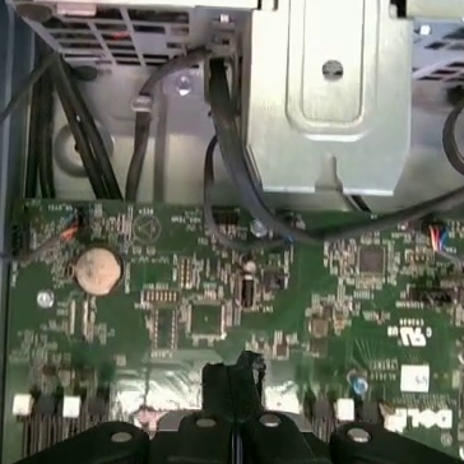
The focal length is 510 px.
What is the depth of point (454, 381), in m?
0.230
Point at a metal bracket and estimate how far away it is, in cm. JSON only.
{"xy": [329, 77], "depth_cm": 14.8}
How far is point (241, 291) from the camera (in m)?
0.216
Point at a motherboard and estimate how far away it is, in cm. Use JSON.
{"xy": [371, 329], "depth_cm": 23.0}
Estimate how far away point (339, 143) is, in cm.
14.8
